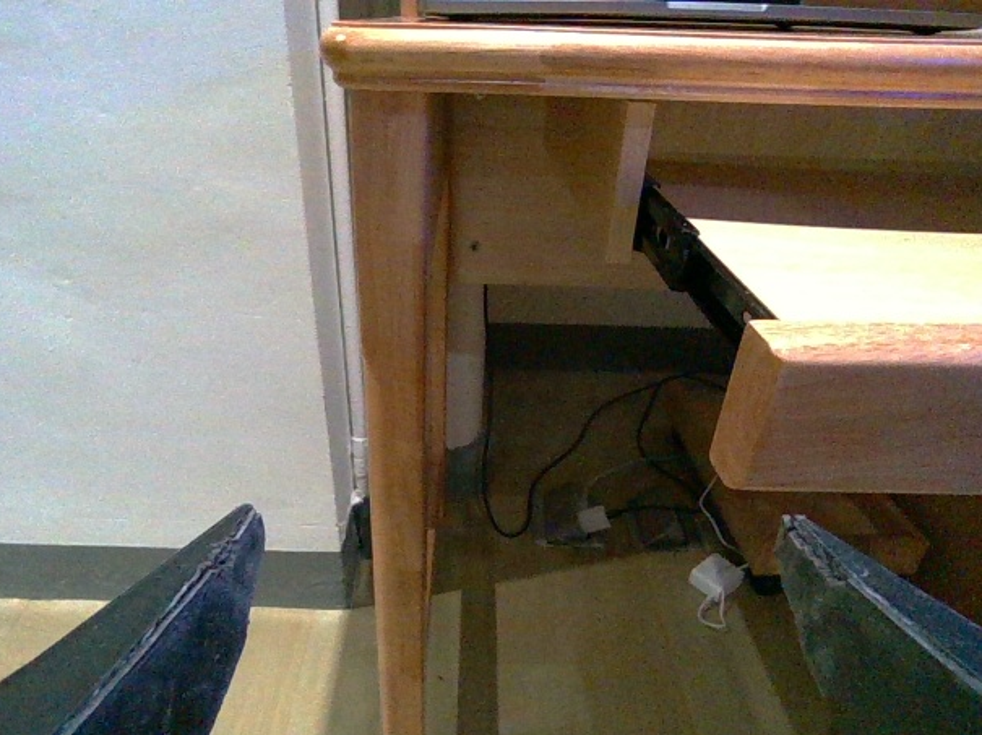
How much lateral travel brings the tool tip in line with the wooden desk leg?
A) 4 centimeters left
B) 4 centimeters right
A)
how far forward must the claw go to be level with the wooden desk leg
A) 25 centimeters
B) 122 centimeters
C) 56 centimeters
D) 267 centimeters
A)
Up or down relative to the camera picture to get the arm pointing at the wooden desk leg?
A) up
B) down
A)
